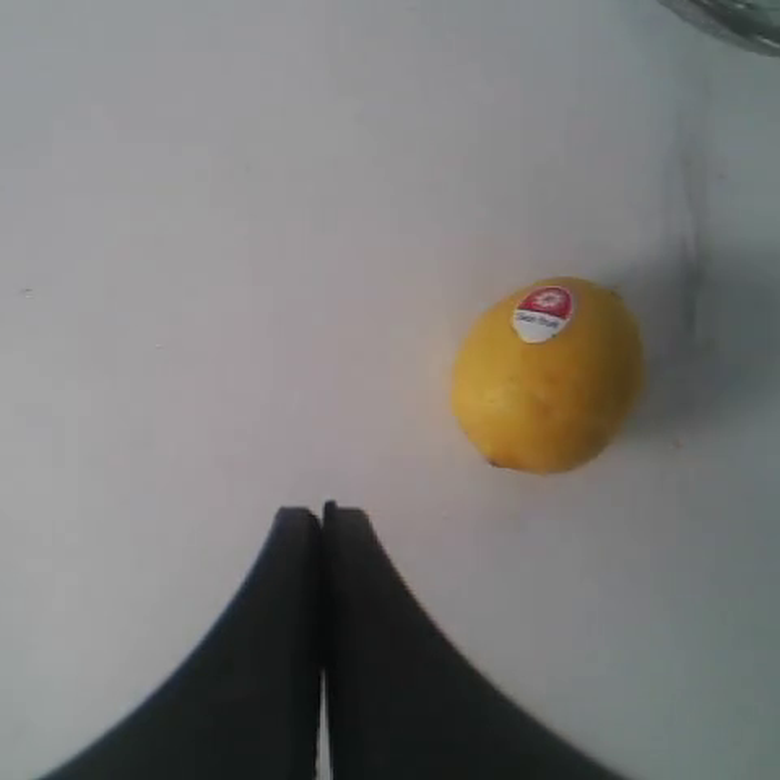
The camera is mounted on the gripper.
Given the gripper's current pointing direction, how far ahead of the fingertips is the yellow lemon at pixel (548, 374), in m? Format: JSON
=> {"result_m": 0.116}
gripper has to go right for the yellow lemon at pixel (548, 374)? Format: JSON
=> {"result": true}
